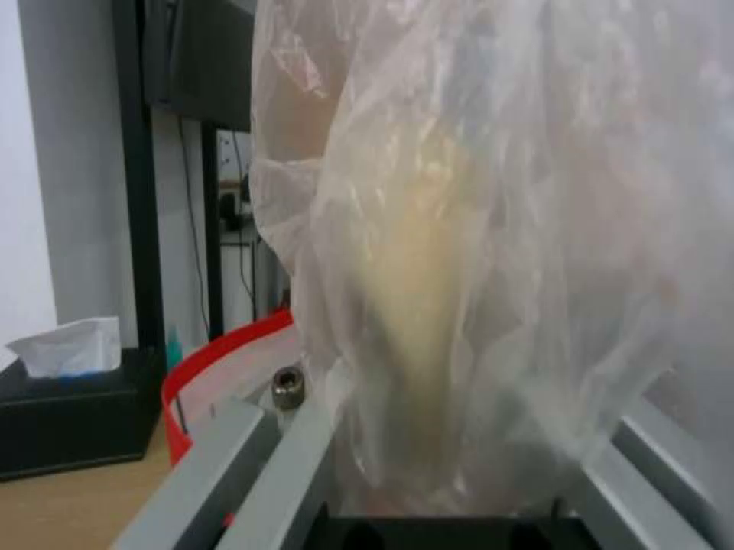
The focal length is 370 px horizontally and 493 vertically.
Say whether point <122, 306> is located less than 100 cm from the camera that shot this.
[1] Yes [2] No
1
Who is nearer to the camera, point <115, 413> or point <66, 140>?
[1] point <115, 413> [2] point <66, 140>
1
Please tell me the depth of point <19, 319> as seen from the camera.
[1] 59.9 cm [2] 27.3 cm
1
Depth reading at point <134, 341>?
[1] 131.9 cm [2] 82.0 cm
2
